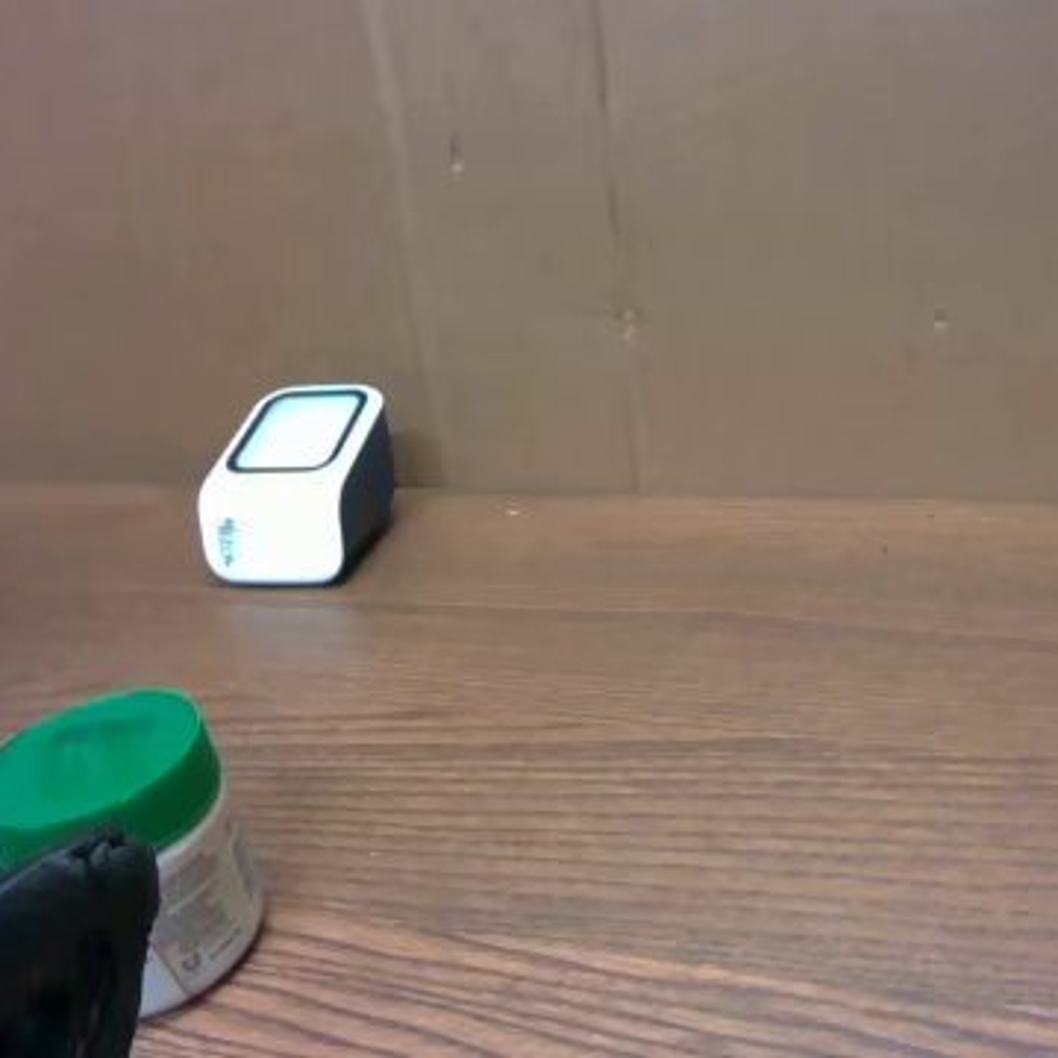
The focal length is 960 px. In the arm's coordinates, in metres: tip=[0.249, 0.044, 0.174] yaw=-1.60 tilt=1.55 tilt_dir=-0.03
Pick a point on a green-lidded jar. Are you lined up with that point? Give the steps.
Green-lidded jar: at (113, 765)
Spot straight below the gripper: below the picture
Gap right in the picture ≈ -0.169 m
Gap up in the picture ≈ 0.155 m
Picture right, in the arm's axes = (cos(yaw), sin(yaw)) = (cos(-1.60), sin(-1.60)) = (-0.029, -1.000)
Picture up, in the arm's axes = (-sin(yaw), cos(yaw)) = (1.000, -0.029)
Move = gap right × picture right + gap up × picture up = -0.169 × (-0.029, -1.000) + 0.155 × (1.000, -0.029) = (0.160, 0.165) m
Goal = tip + move = (0.249, 0.044) + (0.160, 0.165) = (0.409, 0.209) m
Distance to move = √(0.160² + 0.165²) = 0.230 m
Lined up (within 0.02 m)? 0.230 ≥ 0.02, so no
